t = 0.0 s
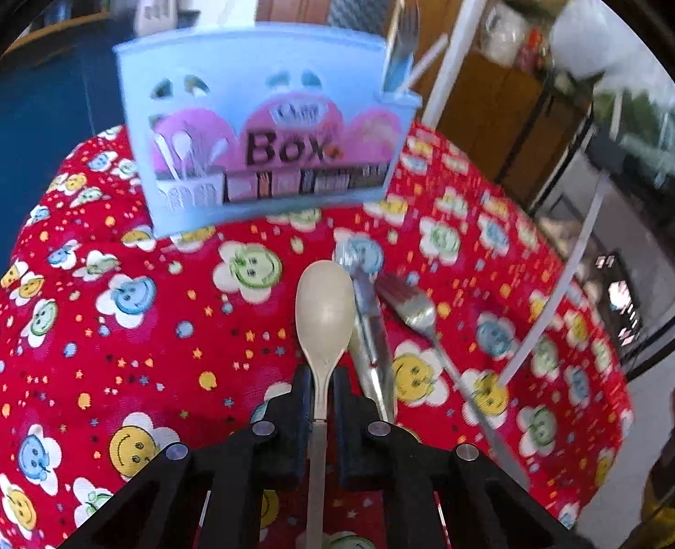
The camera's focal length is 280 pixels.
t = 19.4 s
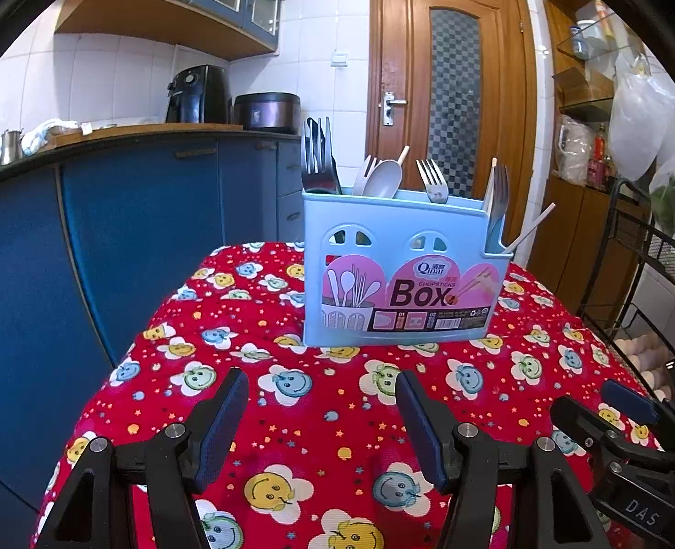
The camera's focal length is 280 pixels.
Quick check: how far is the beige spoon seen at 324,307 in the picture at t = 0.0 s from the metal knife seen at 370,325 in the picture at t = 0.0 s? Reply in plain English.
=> roughly 3.3 centimeters
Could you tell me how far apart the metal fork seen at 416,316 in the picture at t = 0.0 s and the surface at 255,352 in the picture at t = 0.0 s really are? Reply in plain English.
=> Roughly 9.1 centimeters in a straight line.
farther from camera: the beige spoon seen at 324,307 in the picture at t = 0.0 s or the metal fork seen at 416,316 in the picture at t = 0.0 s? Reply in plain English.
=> It's the metal fork.
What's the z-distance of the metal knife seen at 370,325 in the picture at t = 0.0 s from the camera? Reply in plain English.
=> About 15.2 centimeters from the camera.
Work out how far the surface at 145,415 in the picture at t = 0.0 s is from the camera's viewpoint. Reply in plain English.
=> Looks like 9.9 centimeters.
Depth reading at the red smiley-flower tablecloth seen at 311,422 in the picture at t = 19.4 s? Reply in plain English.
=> Somewhere near 17.2 centimeters.
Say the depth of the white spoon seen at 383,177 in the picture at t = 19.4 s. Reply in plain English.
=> The white spoon seen at 383,177 in the picture at t = 19.4 s sits about 23.5 centimeters away.
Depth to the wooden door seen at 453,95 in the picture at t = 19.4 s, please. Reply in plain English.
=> Estimated at 109.3 centimeters.
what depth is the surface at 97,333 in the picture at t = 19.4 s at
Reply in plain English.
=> Roughly 38.7 centimeters from the viewpoint.
